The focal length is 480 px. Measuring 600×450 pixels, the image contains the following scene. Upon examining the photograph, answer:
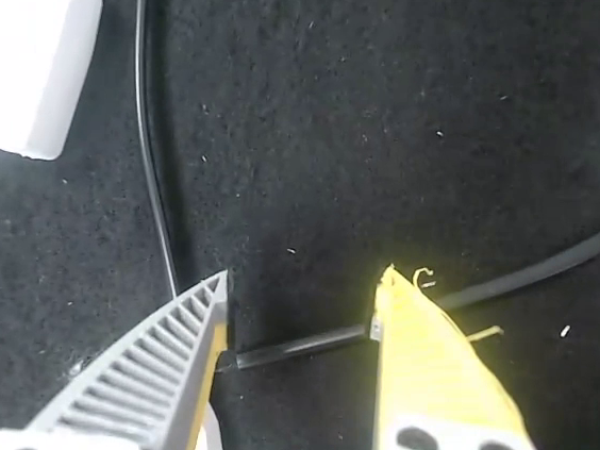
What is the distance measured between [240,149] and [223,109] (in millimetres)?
13

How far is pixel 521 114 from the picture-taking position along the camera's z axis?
0.446ft

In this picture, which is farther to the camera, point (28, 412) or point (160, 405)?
point (28, 412)

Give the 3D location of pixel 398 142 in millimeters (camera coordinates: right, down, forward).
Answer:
(27, -23, 136)

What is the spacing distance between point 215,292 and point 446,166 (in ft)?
0.237

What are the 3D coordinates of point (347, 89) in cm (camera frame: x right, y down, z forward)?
(1.3, -3.8, 13.7)

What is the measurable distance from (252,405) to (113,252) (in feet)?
0.191

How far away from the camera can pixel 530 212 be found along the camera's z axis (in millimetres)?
135

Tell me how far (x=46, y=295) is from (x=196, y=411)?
70mm

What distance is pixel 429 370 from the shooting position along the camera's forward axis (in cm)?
9.0

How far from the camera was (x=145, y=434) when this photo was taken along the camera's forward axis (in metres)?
0.076

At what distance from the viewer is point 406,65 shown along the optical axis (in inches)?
5.37

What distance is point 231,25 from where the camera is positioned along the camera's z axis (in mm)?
137

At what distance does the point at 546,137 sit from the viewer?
0.445 ft

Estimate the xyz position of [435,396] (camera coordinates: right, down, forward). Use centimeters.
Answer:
(2.3, 2.9, 8.5)

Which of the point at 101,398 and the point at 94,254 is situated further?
the point at 94,254

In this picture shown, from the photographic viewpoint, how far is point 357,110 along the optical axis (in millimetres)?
137

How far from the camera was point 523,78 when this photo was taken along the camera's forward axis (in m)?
0.136

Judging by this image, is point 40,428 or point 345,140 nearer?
point 40,428

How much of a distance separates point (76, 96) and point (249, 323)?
7.9 cm

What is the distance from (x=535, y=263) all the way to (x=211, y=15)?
0.114 m
